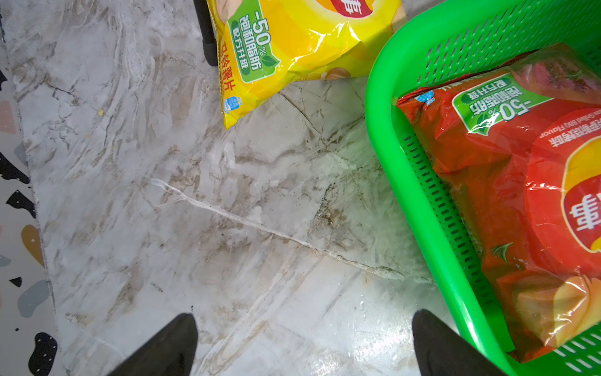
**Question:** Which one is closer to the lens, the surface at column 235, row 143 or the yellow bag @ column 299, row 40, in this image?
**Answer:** yellow bag @ column 299, row 40

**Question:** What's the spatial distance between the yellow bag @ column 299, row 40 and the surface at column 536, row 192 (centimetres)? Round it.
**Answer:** 20

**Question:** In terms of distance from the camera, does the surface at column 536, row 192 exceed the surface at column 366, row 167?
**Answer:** No.

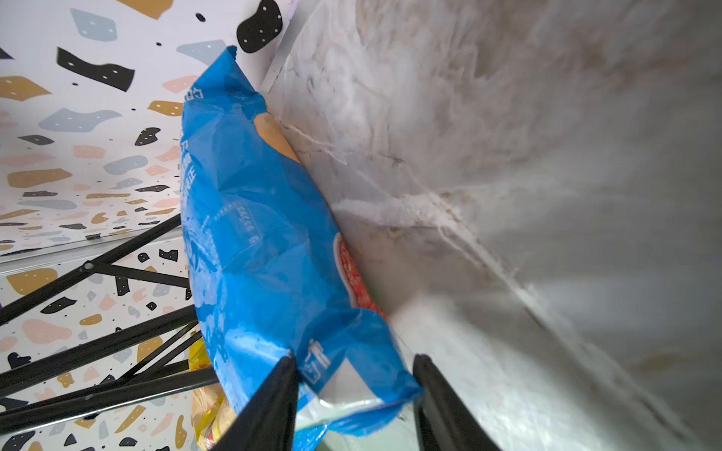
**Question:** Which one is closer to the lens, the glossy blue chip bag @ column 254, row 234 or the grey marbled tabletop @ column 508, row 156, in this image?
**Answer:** grey marbled tabletop

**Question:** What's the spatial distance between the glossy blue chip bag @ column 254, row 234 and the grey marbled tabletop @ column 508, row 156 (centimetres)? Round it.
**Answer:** 10

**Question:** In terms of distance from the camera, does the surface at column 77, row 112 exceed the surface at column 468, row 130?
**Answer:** Yes.

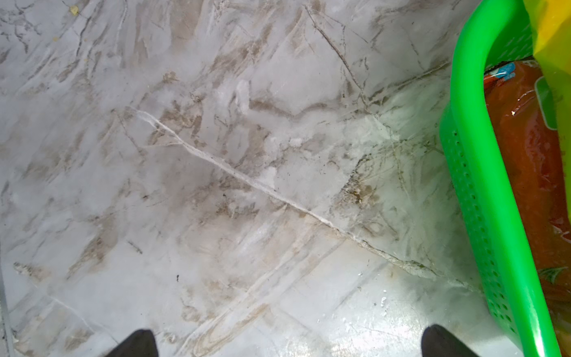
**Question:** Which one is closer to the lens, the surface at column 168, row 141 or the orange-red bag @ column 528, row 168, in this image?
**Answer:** orange-red bag @ column 528, row 168

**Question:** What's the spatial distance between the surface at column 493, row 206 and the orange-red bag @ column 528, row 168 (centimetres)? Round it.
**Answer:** 8

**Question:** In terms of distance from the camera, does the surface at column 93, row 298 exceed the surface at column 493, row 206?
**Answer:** Yes.

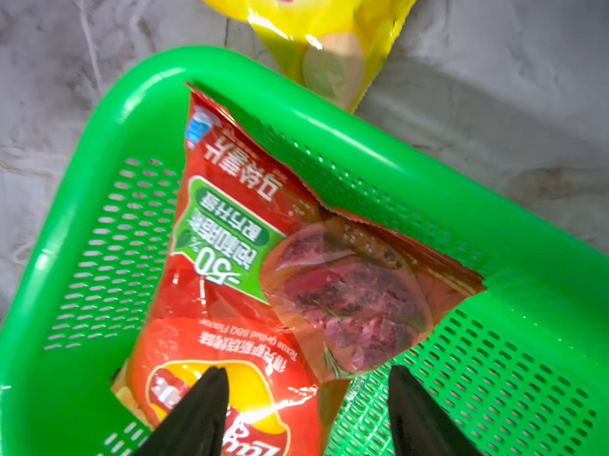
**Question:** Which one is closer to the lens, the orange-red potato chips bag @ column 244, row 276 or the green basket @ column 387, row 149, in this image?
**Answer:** green basket

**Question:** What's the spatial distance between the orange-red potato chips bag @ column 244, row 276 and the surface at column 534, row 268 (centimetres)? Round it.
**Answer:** 12

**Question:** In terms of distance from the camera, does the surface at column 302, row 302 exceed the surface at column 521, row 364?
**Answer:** No.

